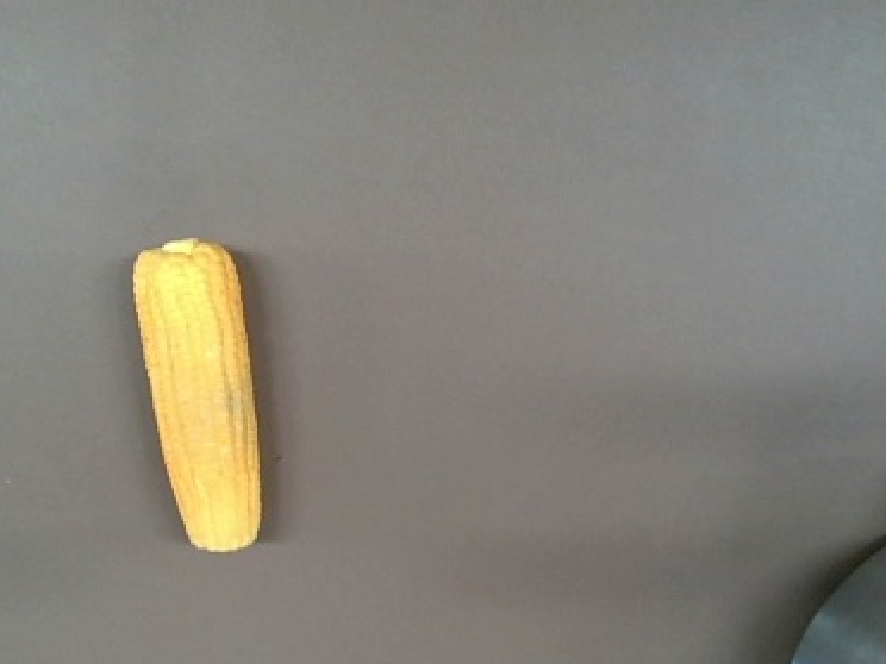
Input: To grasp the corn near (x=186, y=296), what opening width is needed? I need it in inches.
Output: 1.8 in
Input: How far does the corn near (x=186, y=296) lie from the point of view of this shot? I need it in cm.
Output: 42.5 cm
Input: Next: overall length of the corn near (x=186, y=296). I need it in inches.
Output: 6.1 in
